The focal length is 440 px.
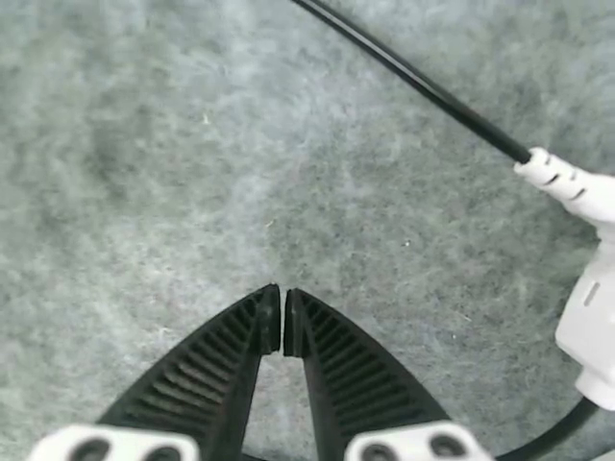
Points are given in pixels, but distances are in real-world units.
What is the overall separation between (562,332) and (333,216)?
0.249ft

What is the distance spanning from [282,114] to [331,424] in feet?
0.259

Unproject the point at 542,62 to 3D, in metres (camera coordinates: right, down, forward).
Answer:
(0.062, -0.042, 0.114)

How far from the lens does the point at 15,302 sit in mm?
134

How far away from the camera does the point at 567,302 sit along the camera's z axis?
13.1 cm

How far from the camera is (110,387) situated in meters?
0.140

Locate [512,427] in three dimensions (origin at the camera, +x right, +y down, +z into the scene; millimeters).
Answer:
(68, 66, 142)

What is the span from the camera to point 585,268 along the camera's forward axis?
0.130m

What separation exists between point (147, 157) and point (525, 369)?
13.2 centimetres

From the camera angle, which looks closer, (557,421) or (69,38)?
(69,38)

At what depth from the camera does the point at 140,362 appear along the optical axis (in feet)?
0.455

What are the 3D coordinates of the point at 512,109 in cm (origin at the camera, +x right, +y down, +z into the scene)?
(5.6, -3.1, 11.7)

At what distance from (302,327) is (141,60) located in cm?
8.2

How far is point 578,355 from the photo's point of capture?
0.400ft

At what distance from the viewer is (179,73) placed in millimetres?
118

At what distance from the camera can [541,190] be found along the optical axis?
0.125 m

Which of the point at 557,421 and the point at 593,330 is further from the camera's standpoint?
the point at 557,421

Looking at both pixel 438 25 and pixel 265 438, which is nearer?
pixel 438 25

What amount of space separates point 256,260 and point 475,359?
2.96 inches

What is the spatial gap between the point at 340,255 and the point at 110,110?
0.077 metres

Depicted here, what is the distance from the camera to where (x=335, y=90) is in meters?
0.118
